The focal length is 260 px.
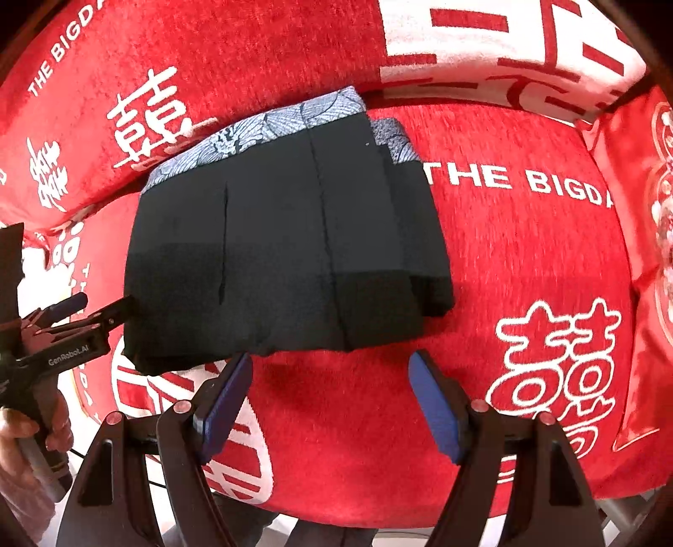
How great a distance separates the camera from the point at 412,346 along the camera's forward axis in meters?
0.188

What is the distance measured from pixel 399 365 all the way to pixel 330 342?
78mm

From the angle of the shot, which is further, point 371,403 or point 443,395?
point 371,403

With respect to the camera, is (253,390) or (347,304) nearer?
(347,304)

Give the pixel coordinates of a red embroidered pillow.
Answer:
[656, 253]

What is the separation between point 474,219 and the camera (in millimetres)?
191

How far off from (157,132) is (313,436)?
1.251 feet

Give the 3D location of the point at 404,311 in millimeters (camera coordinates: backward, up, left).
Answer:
(-134, -13, -39)

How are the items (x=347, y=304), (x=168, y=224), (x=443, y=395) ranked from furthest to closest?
1. (x=168, y=224)
2. (x=347, y=304)
3. (x=443, y=395)

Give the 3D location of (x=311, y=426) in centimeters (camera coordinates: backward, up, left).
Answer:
(-19.9, -12.0, 1.8)

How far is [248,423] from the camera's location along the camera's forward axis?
0.212 metres

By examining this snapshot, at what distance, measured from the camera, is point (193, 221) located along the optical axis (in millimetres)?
187

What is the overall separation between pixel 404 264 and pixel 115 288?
1.393 feet

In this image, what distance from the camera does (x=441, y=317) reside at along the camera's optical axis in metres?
0.186

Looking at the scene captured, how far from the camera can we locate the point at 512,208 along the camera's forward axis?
18.3 cm

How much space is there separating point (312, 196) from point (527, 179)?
20.9cm

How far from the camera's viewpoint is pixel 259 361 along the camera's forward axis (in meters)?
0.217

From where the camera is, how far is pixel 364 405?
19.1 cm
